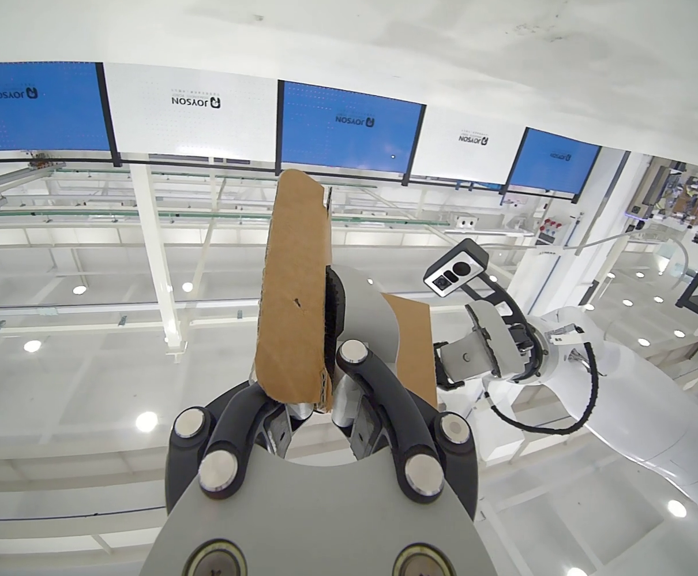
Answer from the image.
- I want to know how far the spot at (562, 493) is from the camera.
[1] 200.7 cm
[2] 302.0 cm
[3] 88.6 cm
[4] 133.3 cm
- [2]
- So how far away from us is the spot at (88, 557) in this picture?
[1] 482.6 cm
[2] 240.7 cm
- [2]
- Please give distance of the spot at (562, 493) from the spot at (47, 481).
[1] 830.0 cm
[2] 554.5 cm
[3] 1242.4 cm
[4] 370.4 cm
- [2]
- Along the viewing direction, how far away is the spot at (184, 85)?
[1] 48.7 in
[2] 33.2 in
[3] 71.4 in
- [3]
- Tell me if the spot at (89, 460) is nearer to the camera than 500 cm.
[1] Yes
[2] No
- [1]
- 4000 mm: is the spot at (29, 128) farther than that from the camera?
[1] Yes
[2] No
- [2]
